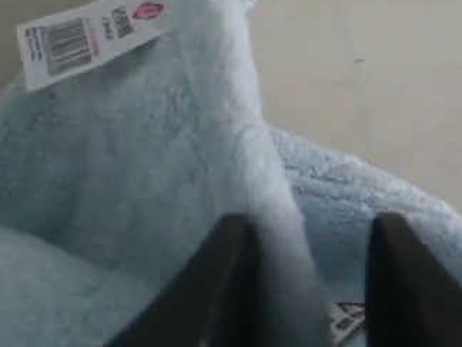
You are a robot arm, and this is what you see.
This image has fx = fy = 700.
The approach depth from the fingertips to the towel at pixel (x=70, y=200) is about 11.3 cm.
To grasp the towel, the jaws have to slide left.
